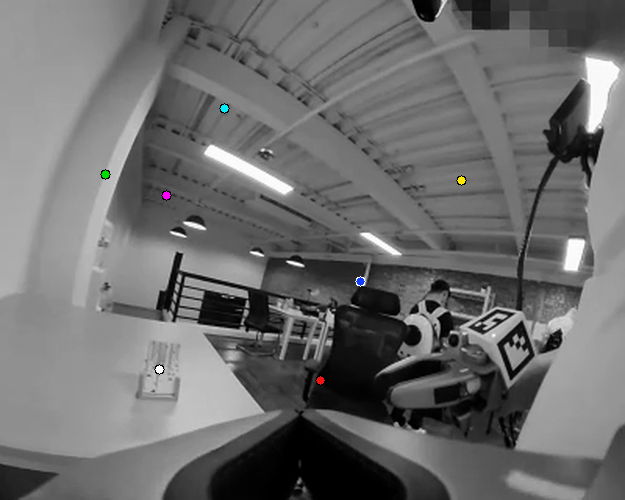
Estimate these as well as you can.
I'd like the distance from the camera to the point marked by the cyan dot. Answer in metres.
2.69
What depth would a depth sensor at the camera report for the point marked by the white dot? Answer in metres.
0.46
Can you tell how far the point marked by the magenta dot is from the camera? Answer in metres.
4.36
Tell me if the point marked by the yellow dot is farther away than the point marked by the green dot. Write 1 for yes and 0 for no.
1
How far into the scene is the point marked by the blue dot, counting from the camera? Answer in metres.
5.27
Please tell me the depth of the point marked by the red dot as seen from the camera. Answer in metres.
1.46
